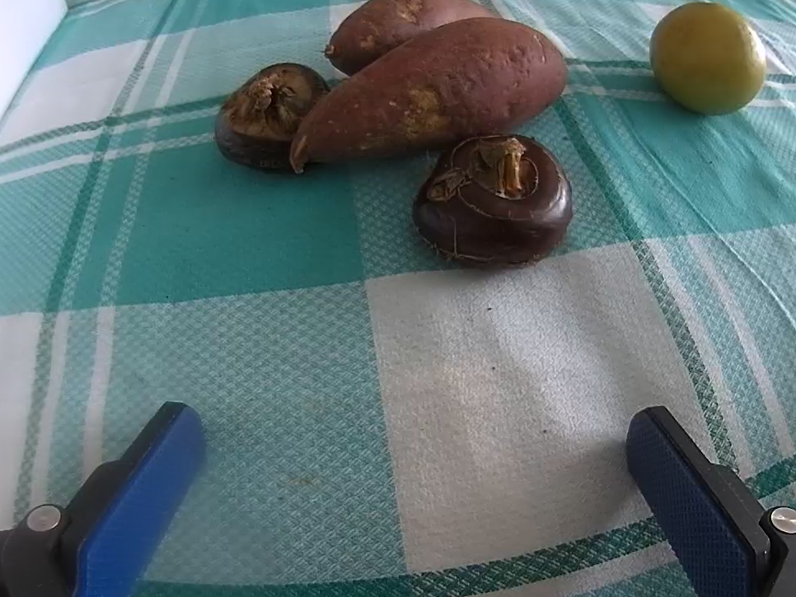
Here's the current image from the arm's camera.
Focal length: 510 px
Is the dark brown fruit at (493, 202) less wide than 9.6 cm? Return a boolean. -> true
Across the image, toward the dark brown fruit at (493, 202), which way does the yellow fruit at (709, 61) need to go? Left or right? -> left
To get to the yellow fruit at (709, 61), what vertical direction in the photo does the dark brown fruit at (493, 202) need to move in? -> up
